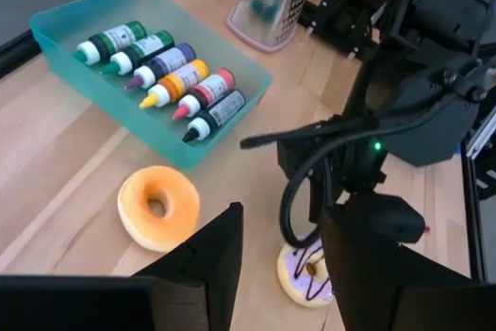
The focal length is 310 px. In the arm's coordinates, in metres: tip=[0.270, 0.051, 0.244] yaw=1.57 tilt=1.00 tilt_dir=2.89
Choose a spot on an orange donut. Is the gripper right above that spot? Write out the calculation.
Orange donut: at (157, 206)
Spot straight below the gripper: (173, 318)
Error right in the picture ≈ -0.036 m
Error up in the picture ≈ 0.110 m
Picture right, in the arm's axes = (cos(yaw), sin(yaw)) = (cos(1.57), sin(1.57)) = (0.001, 1.000)
Picture up, in the arm's axes = (-sin(yaw), cos(yaw)) = (-1.000, 0.001)
Move = error right × picture right + error up × picture up = -0.036 × (0.001, 1.000) + 0.110 × (-1.000, 0.001) = (-0.110, -0.036) m
Target = tip + move = (0.270, 0.051) + (-0.110, -0.036) = (0.160, 0.015) m
Distance to move = √((-0.110)² + (-0.036)²) = 0.116 m
Lined up (within 0.02 m)? 0.116 ≥ 0.02, so no
